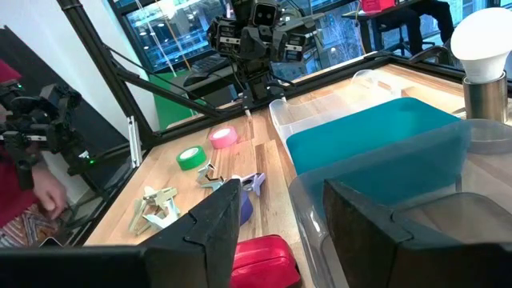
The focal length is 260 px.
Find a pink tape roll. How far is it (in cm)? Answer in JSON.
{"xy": [222, 137], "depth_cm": 59.4}
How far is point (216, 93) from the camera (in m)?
1.236
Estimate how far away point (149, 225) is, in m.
0.410
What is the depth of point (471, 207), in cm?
25.3
